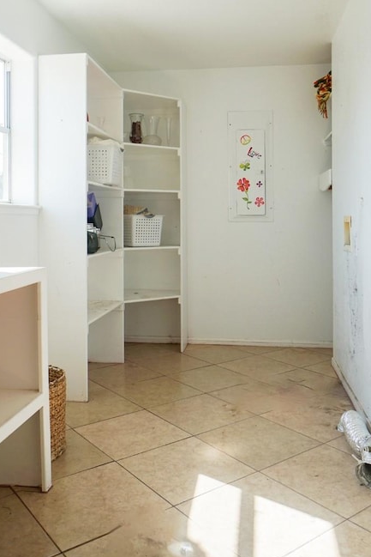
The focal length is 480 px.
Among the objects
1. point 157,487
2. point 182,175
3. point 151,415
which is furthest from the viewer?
point 182,175

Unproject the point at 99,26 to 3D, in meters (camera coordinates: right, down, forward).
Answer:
(-0.56, -1.66, 3.15)

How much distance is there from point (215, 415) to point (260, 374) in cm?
84

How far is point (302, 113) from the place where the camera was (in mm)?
3950

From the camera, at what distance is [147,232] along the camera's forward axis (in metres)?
3.72

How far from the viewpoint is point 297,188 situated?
3988 millimetres

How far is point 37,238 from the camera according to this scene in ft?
9.20

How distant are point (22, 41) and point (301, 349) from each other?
2.97 m

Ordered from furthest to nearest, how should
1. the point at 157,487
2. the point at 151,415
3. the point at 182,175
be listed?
the point at 182,175 → the point at 151,415 → the point at 157,487

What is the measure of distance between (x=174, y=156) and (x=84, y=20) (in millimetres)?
1320

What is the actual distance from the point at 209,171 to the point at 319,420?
7.63ft

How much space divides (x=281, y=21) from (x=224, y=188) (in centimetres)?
136

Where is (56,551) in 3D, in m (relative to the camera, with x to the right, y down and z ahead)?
(-0.39, 0.82, 1.46)

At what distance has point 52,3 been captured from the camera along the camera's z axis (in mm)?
2820

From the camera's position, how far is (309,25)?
313 cm

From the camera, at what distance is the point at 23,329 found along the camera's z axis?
1.79 metres

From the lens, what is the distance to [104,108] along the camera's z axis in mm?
3508

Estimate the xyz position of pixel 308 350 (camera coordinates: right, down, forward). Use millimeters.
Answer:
(1016, 591, 3966)

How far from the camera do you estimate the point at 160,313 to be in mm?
4261

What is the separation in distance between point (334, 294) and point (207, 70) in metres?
2.14

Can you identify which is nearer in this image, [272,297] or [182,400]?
[182,400]

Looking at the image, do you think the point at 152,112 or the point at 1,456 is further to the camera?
the point at 152,112

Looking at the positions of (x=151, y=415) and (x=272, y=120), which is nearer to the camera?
(x=151, y=415)
